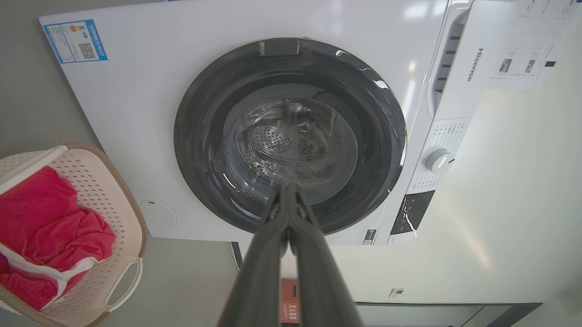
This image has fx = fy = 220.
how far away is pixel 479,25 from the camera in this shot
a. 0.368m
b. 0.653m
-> a
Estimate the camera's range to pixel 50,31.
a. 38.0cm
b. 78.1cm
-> a
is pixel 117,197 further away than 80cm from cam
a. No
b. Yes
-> a
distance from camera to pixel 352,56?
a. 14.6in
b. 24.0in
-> a
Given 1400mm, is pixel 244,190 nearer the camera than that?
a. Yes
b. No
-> a
